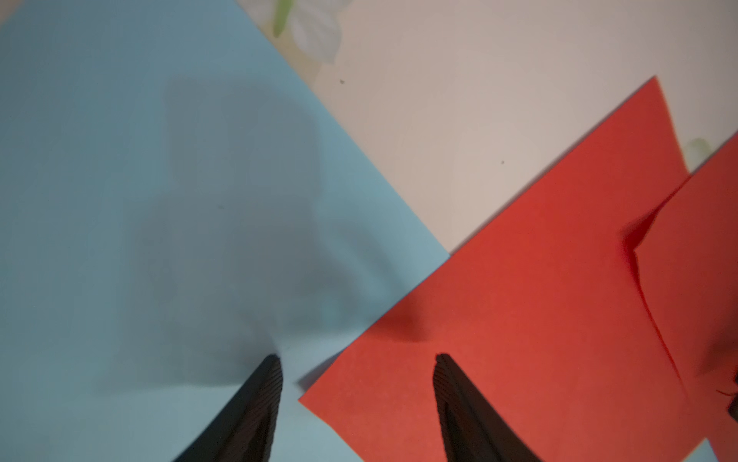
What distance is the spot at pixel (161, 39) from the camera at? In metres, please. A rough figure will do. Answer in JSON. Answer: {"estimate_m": 0.08}
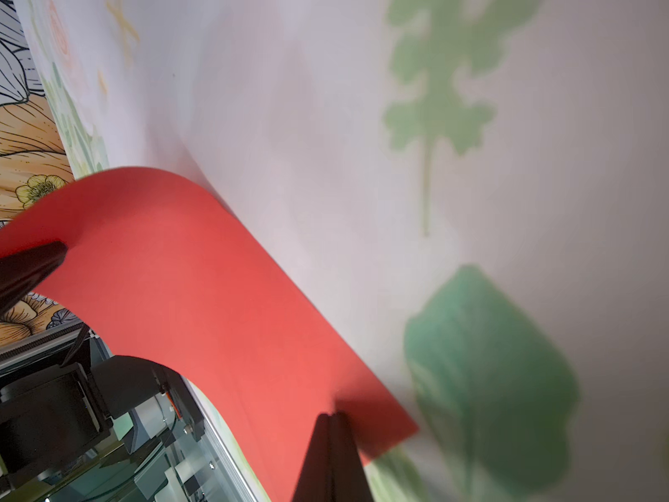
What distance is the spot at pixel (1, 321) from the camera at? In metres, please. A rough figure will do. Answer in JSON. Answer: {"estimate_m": 0.48}
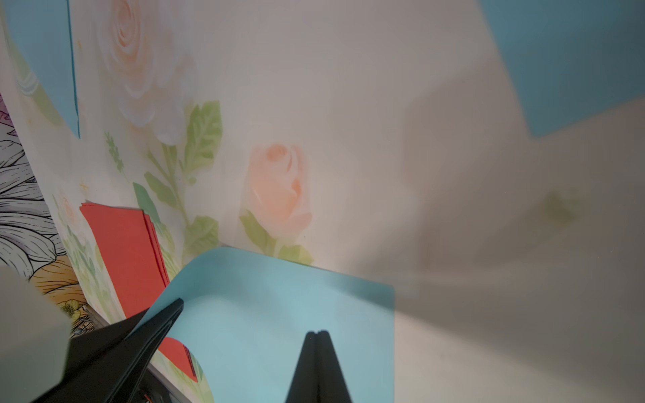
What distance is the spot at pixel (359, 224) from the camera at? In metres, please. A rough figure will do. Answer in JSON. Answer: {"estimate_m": 0.10}
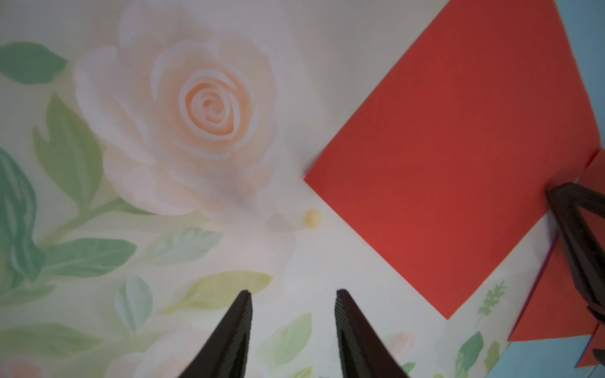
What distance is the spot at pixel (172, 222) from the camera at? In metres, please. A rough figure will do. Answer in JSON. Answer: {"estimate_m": 0.12}
